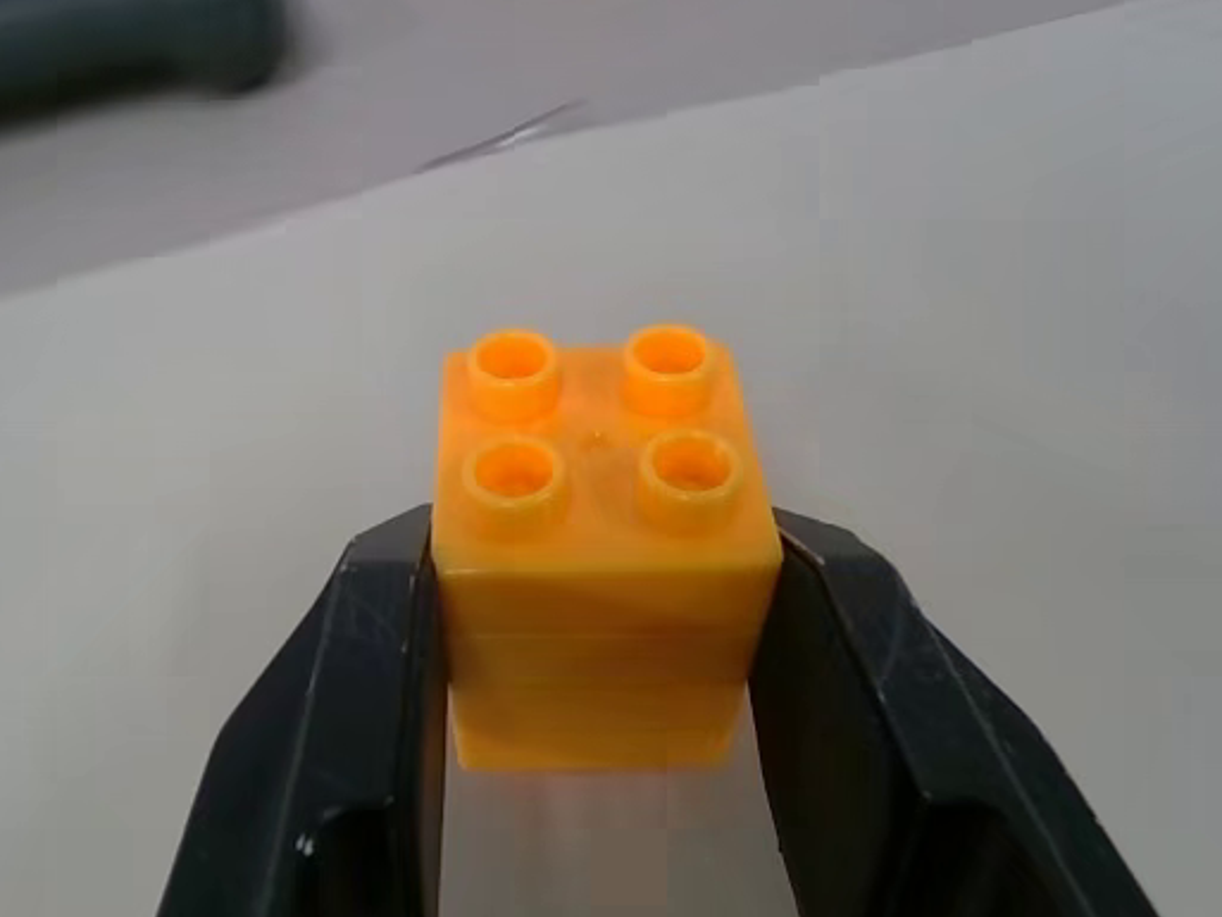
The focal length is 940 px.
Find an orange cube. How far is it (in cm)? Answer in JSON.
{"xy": [606, 556], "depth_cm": 8.0}
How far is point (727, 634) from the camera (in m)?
0.085
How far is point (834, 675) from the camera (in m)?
0.070
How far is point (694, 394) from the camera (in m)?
0.089
